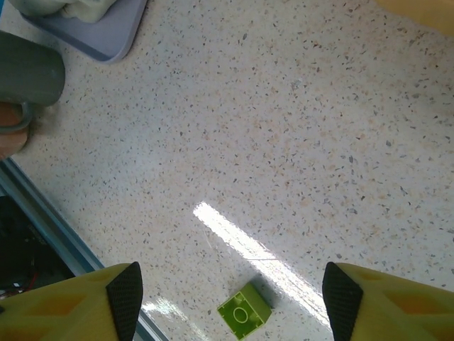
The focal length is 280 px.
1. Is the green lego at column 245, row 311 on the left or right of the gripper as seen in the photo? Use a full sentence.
With respect to the fingers, the green lego at column 245, row 311 is located on the right.
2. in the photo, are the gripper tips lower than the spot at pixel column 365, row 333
No.
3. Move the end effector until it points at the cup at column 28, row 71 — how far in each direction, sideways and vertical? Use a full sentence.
To aim the arm at the cup at column 28, row 71, jog it 9.1 inches left and 1.5 inches up.
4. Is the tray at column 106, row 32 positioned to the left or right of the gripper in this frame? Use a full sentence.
Measured against the claw, the tray at column 106, row 32 lies left.
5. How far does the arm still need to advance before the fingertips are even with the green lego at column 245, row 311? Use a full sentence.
Measured along the approach axis, the fingertips are short of the green lego at column 245, row 311 by 3.4 inches.
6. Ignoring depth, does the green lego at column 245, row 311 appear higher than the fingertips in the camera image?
No.
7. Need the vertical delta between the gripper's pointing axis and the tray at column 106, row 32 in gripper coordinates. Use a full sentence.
To bring the jaws onto the tray at column 106, row 32 vertically in the wrist view, the gripper should travel 3.0 inches up.
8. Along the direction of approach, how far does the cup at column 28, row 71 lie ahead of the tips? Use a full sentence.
The forward offset of the cup at column 28, row 71 from the gripper's fingertips along the gripper's pointing direction is 10.4 inches.
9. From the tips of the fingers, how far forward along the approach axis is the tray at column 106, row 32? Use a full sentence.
Along where the gripper points, the separation between its tips and the tray at column 106, row 32 is 10.9 inches.
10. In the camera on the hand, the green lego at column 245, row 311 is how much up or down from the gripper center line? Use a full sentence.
The gripper-frame vertical offset from the gripper line to the green lego at column 245, row 311 comes out to 5.1 inches down.
